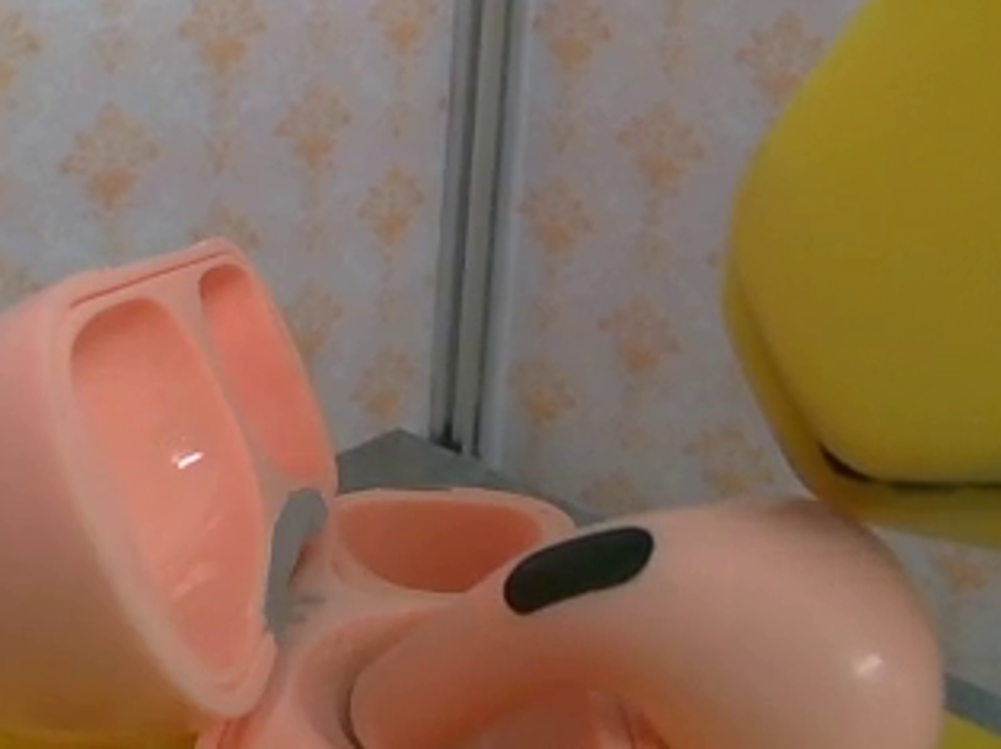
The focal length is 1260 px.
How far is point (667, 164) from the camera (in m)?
0.759
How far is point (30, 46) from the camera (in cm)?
58.9
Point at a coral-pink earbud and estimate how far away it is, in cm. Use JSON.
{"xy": [763, 654], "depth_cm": 5.6}
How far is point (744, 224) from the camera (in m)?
0.059
